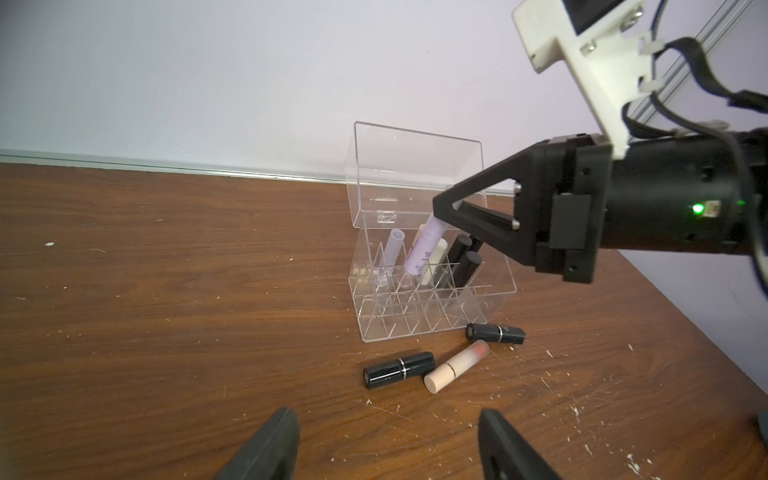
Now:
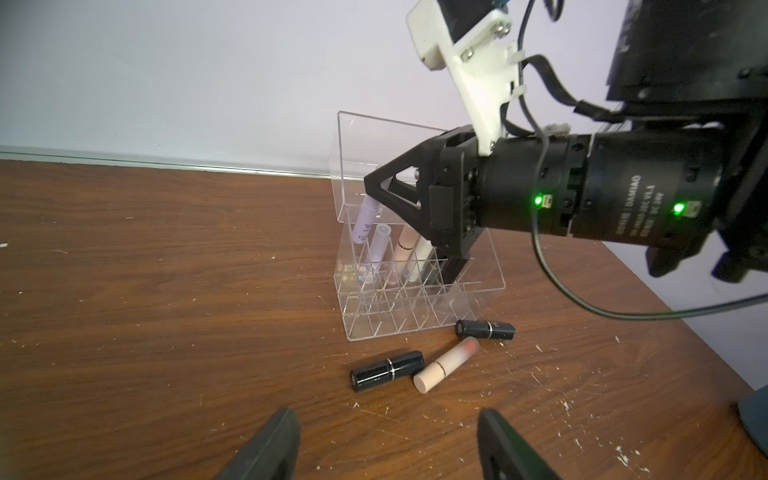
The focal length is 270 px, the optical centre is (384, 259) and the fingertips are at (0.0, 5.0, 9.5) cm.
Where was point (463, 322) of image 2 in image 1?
[474, 325]
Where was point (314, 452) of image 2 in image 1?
[328, 445]
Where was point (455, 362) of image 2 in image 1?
[465, 364]
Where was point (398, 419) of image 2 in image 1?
[409, 417]
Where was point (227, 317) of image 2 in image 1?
[248, 314]
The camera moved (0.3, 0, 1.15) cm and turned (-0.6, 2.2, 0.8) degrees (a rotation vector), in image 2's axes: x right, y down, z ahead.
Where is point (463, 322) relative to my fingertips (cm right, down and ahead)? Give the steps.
Same point in image 1: (474, 325)
Lens distortion: small
With the camera's turn undone = (474, 325) rotated by (0.6, -2.2, -0.8) degrees = (463, 320)
Shift in y = 320 - 322 = -2 px, too small to triangulate
Depth by eye: about 33.3 cm
Right of the camera: about 9.8 cm
Down from the camera: about 7.2 cm
Offset = (right, down, depth) - fingertips = (9.8, 7.2, 33.3) - (0.0, 5.0, 9.5) = (9.8, 2.2, 23.8) cm
Would closing now pinch that exact spot? no
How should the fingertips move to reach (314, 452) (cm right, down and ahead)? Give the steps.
Same point in image 1: (328, 445)
Lens distortion: small
With the camera's turn undone = (328, 445) rotated by (0.6, -2.2, -0.8) degrees = (320, 443)
Shift in y = 443 - 452 = -9 px, too small to triangulate
Depth by eye: about 22.2 cm
Right of the camera: about -5.8 cm
Down from the camera: about 14.8 cm
Offset = (right, down, depth) - fingertips = (-5.8, 14.8, 22.2) - (0.0, 5.0, 9.5) = (-5.8, 9.8, 12.7) cm
Would closing now pinch that exact spot? no
